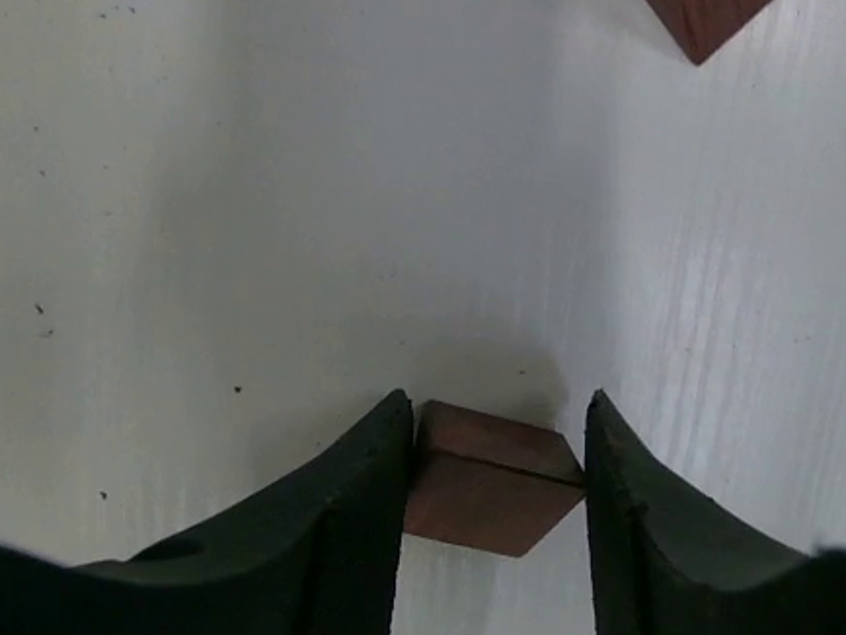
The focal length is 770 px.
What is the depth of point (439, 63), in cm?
14.1
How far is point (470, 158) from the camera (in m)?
0.146
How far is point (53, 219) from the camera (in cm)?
13.3
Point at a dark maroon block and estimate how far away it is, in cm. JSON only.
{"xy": [490, 484], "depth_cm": 14.2}
